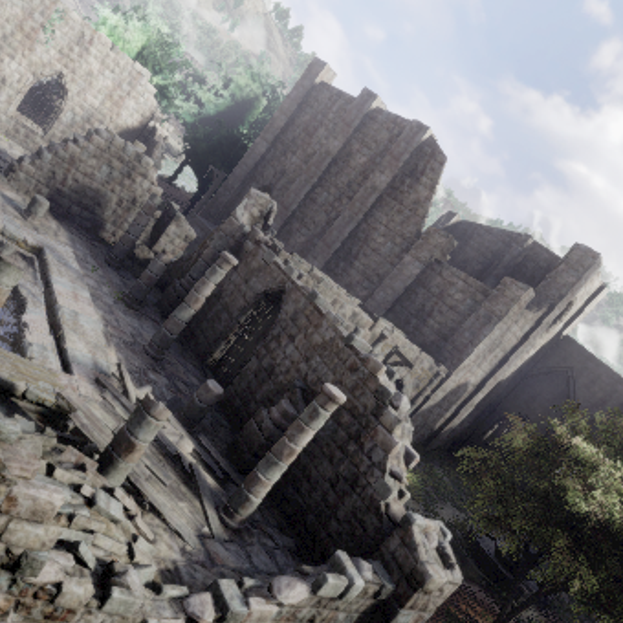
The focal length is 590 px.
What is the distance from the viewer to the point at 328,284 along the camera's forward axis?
896 inches

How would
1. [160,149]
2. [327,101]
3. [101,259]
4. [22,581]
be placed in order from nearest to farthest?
1. [22,581]
2. [101,259]
3. [160,149]
4. [327,101]

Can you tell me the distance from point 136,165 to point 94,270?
5782 millimetres

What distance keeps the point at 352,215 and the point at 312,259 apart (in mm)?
3347

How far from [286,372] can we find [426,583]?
7653mm

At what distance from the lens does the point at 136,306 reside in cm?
2083

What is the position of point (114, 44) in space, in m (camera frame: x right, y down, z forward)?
(-10.21, -13.65, 31.23)

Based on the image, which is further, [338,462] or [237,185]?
[237,185]

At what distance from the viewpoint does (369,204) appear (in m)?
33.2

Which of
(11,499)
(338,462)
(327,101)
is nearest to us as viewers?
(11,499)

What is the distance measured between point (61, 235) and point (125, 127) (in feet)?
43.5

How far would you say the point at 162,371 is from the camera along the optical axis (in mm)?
17733

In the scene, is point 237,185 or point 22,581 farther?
point 237,185

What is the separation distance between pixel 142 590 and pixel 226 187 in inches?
1308

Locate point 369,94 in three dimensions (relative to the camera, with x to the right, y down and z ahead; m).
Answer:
(3.32, -12.49, 35.31)

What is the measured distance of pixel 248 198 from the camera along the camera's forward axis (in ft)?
74.5

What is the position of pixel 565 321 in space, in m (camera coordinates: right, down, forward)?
(14.96, 0.70, 35.08)

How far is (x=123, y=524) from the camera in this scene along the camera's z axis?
10035 mm

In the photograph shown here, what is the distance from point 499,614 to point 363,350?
9.92m

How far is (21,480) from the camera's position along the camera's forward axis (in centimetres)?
670

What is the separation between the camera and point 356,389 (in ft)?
50.9

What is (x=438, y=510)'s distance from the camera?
83.9 feet
